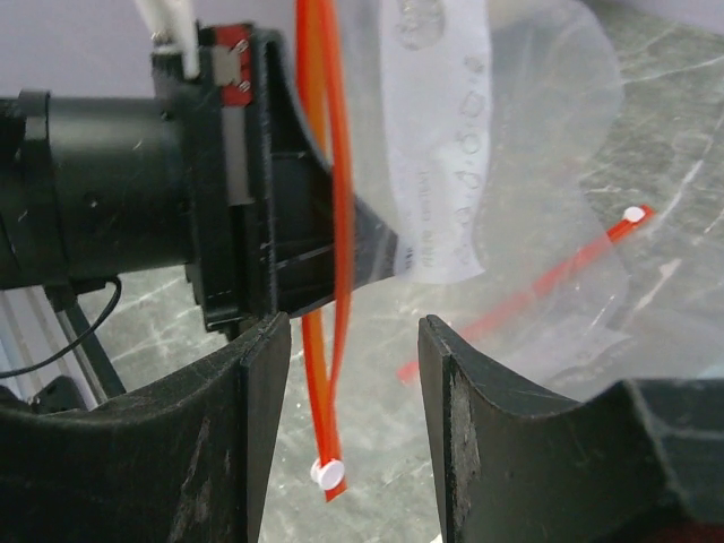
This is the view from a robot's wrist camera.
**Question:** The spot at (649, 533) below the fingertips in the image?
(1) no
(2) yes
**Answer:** 2

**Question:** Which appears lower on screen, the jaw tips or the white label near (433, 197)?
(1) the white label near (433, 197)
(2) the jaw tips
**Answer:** 2

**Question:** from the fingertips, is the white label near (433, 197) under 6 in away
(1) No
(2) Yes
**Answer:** 2

